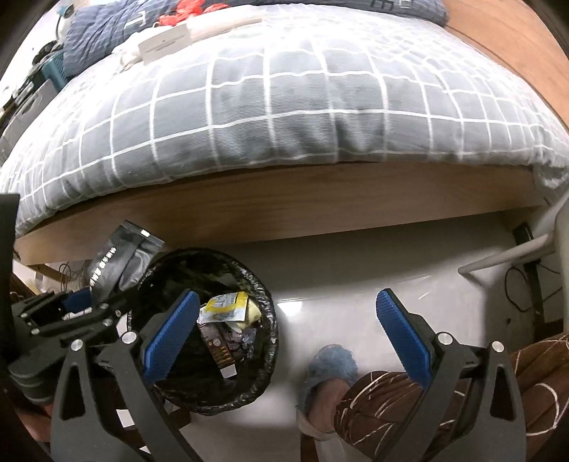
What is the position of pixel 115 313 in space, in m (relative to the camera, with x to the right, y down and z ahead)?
(-0.130, 0.061, 0.116)

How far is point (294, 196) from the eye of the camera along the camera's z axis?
0.837 feet

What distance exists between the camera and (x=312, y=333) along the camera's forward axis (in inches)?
20.55

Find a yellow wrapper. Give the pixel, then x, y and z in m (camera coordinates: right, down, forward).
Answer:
(227, 305), at (-0.136, 0.162, 0.447)

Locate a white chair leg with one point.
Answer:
(505, 259)

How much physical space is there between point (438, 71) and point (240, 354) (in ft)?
2.018

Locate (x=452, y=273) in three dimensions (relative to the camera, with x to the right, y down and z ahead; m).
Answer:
(0.534, 0.138, 0.564)

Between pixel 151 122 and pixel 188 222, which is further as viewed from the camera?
pixel 188 222

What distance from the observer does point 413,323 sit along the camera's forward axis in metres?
0.076

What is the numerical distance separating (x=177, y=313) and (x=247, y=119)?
0.442 feet

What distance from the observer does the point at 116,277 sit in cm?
14.5

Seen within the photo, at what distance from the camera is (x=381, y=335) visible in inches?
20.06

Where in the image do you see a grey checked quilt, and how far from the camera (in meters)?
(285, 106), 0.142 meters

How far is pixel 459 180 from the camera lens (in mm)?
249

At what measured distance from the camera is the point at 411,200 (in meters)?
0.290

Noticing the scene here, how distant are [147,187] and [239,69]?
0.518ft

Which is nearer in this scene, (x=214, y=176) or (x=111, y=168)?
(x=111, y=168)

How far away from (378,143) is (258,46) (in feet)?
0.482

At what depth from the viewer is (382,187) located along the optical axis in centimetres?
25.5

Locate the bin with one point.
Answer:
(262, 340)
